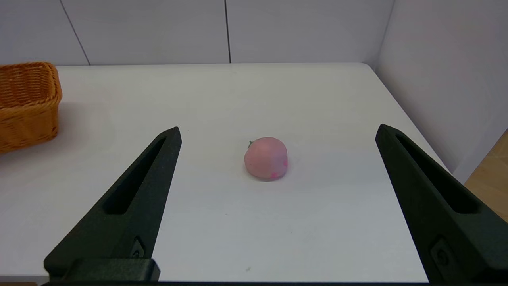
### Seen from the wrist camera, is moving the peach toward the basket at (x=30, y=89) a move to the right or to the left?
Options: left | right
left

### Would the robot find the peach too wide for its fingers, which open to 4 cm?
Options: Yes | No
Yes

### Is the basket at (x=30, y=89) located up or down from the peach, as seen in the picture?
Options: down | up
up

### To reach the peach, which is stationary, would the basket at (x=30, y=89) move closer to the camera or farther from the camera?
Options: closer | farther
closer

